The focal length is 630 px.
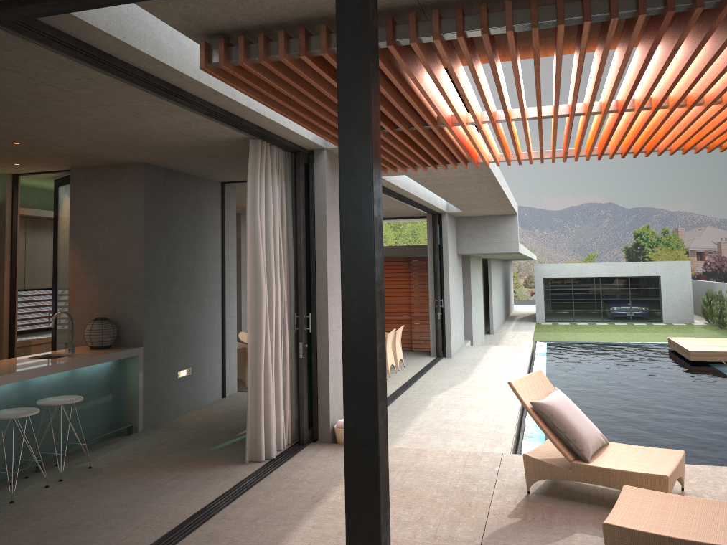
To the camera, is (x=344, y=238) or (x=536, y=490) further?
(x=536, y=490)

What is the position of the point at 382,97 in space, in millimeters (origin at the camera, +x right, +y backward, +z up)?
(122, -4086, 1146)

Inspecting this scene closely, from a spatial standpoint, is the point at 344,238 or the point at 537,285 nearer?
the point at 344,238

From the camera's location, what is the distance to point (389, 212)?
14.1 metres

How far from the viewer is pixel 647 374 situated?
11.8 metres

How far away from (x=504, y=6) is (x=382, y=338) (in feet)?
5.86

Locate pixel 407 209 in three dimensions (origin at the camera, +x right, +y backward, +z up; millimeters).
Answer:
(939, -13338, 1344)

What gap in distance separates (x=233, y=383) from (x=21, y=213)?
3.56 m

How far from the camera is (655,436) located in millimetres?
7629

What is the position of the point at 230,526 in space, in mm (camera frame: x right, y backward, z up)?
(-904, -4451, -1714)

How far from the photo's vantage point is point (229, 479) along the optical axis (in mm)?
5370

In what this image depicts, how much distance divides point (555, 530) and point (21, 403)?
4492 mm

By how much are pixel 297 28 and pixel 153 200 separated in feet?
14.9

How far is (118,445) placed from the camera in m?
6.48

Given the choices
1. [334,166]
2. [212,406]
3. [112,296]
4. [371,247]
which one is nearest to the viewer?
[371,247]

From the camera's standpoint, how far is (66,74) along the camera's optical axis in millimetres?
3873

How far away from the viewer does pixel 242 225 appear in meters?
13.5

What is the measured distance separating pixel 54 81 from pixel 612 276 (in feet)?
94.8

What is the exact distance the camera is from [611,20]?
2683 mm

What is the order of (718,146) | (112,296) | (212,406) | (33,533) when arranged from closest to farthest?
(33,533) → (718,146) → (112,296) → (212,406)

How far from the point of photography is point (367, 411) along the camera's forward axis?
2168mm

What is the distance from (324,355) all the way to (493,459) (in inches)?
74.0

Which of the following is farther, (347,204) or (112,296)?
(112,296)
